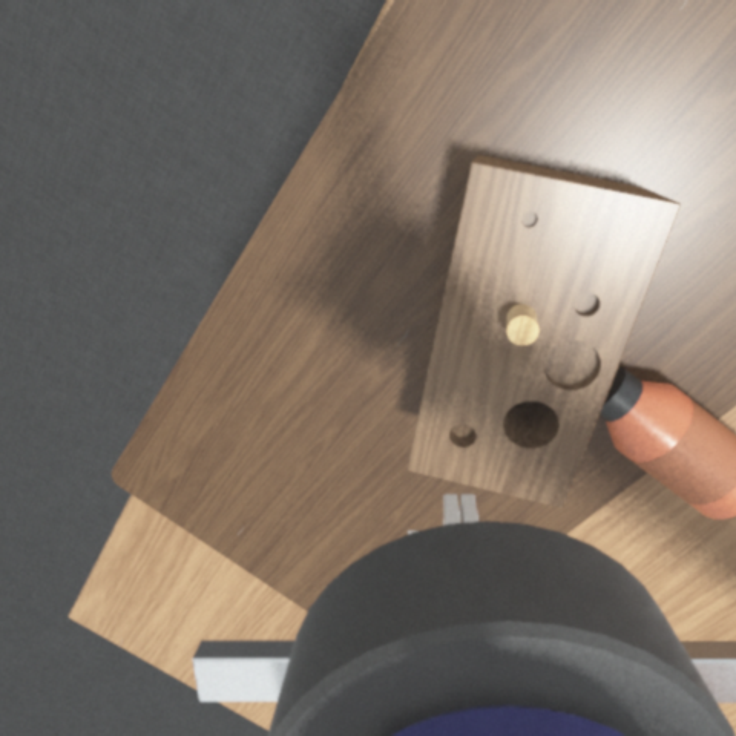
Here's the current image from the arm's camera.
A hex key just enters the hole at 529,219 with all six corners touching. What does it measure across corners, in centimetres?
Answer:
0.7 centimetres
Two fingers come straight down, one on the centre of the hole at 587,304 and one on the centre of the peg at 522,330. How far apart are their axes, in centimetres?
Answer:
3.0 centimetres
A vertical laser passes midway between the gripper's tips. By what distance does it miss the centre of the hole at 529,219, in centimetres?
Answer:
8.2 centimetres
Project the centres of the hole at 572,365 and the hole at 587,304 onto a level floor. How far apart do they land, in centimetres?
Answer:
3.1 centimetres
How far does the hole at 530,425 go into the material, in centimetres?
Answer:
4.3 centimetres
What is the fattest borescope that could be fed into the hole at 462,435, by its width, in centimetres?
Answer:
1.5 centimetres
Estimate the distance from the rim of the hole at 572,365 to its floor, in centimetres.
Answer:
0.7 centimetres
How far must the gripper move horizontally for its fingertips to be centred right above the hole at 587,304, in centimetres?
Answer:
6.5 centimetres
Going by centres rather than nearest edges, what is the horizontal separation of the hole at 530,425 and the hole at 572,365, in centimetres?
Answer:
3.9 centimetres
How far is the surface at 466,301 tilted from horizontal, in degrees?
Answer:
0°
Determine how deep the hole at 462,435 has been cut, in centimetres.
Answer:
1.0 centimetres
